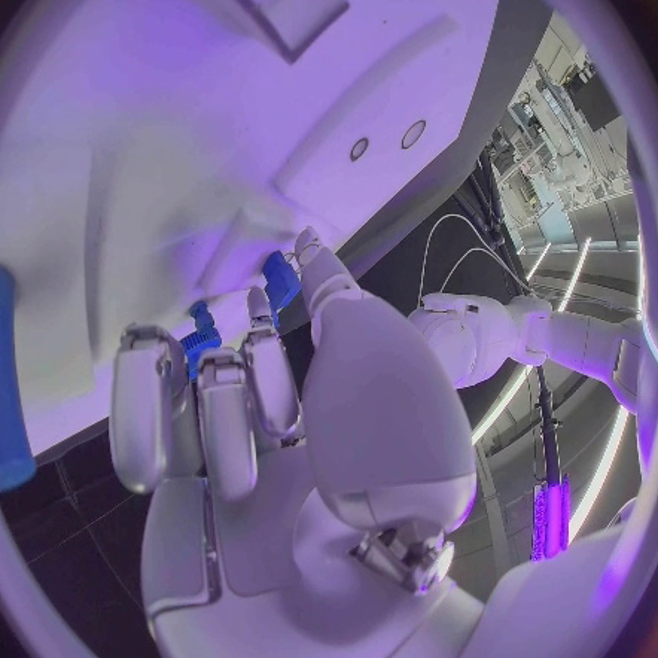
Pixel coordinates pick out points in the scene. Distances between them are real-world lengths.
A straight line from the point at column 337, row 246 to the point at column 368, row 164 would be 4.4 inches long.
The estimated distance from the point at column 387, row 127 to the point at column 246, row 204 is 3.4 inches.
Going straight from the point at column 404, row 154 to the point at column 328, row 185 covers 2.9 inches.
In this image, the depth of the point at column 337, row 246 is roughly 8.8 inches.
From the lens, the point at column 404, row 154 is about 5.0 inches away.
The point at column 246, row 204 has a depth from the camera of 3.3 inches.
